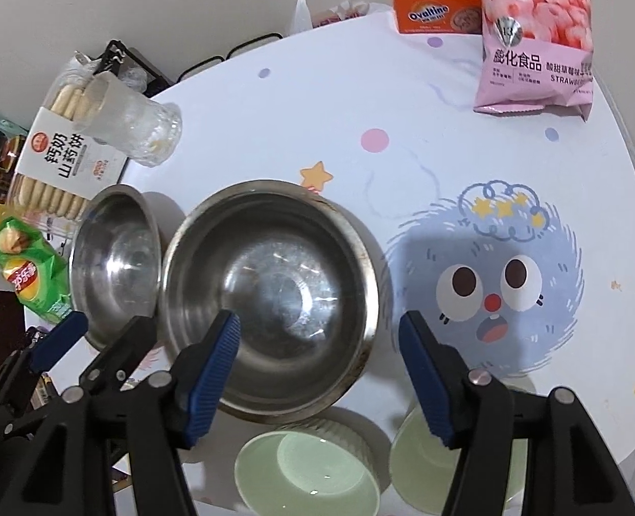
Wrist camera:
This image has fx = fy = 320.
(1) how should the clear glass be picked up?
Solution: gently, around its sides
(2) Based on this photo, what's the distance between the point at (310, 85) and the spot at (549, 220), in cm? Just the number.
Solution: 26.5
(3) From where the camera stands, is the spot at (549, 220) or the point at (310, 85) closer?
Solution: spot at (549, 220)
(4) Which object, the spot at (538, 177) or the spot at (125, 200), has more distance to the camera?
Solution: spot at (125, 200)
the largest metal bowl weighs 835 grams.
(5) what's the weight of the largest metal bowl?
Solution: 835 grams
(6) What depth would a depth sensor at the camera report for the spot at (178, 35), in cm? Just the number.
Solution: 76.6
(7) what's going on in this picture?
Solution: robot grippers with blue pads hover over a white table with a cartoon print, holding metal bowls, pale green cups, a clear glass and some packaged snacks.
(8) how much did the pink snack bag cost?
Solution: i can't tell its price from the photo.
